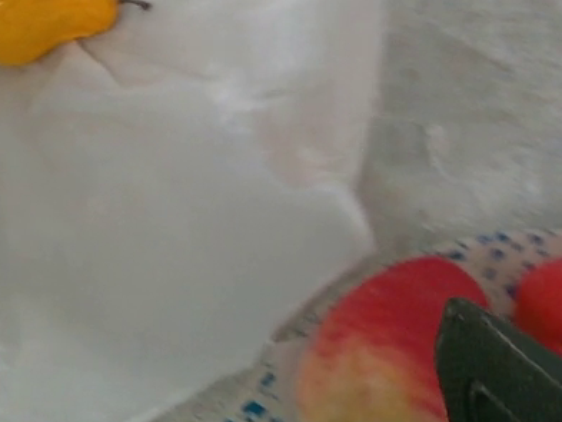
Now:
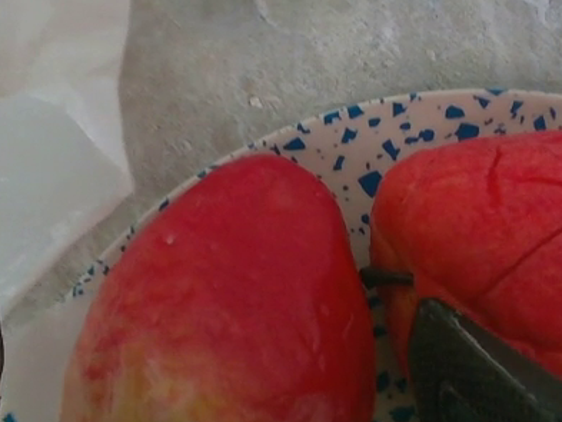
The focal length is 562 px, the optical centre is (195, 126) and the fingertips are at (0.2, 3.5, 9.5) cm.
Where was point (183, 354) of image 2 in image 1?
[383, 347]
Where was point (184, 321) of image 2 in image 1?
[383, 331]
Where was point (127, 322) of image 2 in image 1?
[348, 329]
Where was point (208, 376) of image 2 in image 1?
[397, 361]
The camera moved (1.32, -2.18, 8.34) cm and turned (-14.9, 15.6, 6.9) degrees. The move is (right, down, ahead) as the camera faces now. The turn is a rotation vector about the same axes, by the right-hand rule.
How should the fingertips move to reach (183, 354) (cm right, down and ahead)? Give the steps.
Match in image 1: (383, 347)
Lens distortion: small
With the camera's turn undone = (383, 347) rotated by (14.9, -15.6, -6.9) degrees = (231, 171)
Shift in y = 171 − 354 = -183 px
Pixels from centre = 171 − 126 = 45 px
Depth = (focal length × move down − pixels from centre × move ahead) ÷ shift = (562 × (-2.18) − 45 × 8.34) ÷ (-183) = (-1225.16 − 375.3) ÷ (-183) = -1600.46 ÷ (-183) = 8.7 cm
Right of the camera = (x − centre x) × depth ÷ focal length = (183 − 195) × 8.7 ÷ 562 = -0.2 cm
Down from the camera = (y − centre y) × depth ÷ focal length = (354 − 126) × 8.7 ÷ 562 = 3.5 cm
Offset = (right, down, depth) − fingertips = (-0.2, 3.5, 8.7) − (0.2, 3.5, 9.5) = (-0.4, 0.0, -0.8) cm
Is that point where the fingertips would close? yes
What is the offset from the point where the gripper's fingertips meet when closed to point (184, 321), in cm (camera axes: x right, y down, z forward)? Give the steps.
Match in image 1: (383, 331)
Lens distortion: small
With the camera's turn undone = (383, 331) rotated by (14.9, -15.6, -6.9) degrees = (230, 157)
Shift in y = 157 − 321 = -164 px
Pixels from centre = 157 − 126 = 31 px
Depth = (focal length × move down − pixels from centre × move ahead) ÷ shift = (562 × (-2.18) − 31 × 8.34) ÷ (-164) = (-1225.16 − 258.54) ÷ (-164) = -1483.7 ÷ (-164) = 9.0 cm
Right of the camera = (x − centre x) × depth ÷ focal length = (184 − 195) × 9.0 ÷ 562 = -0.2 cm
Down from the camera = (y − centre y) × depth ÷ focal length = (321 − 126) × 9.0 ÷ 562 = 3.1 cm
Offset = (right, down, depth) − fingertips = (-0.2, 3.1, 9.0) − (0.2, 3.5, 9.5) = (-0.4, -0.4, -0.5) cm
Is that point where the fingertips would close? yes
